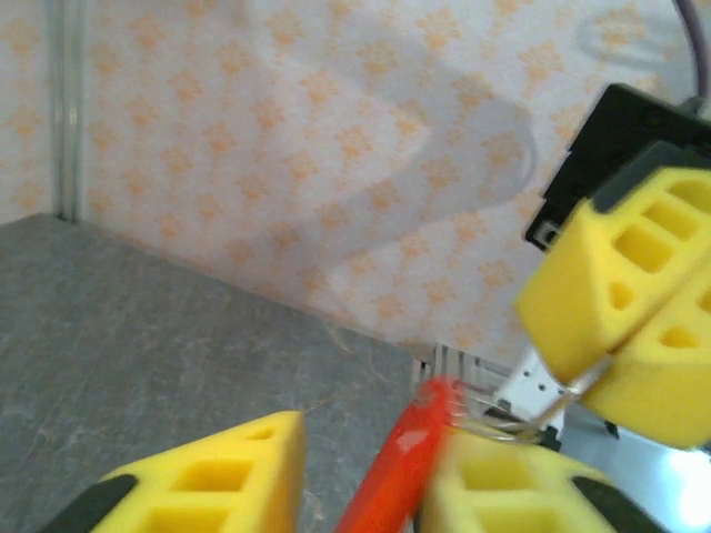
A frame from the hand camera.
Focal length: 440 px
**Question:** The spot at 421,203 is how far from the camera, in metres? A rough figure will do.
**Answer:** About 0.69 metres from the camera.

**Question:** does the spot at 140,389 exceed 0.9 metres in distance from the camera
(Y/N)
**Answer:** N

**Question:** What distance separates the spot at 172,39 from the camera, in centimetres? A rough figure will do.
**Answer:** It's roughly 66 centimetres from the lens.

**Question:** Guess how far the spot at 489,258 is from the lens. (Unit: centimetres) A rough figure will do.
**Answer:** Close to 70 centimetres.

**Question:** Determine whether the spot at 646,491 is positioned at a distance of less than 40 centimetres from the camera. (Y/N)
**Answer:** N

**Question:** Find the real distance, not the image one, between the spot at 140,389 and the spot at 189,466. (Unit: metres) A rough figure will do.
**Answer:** That's roughly 0.50 metres.

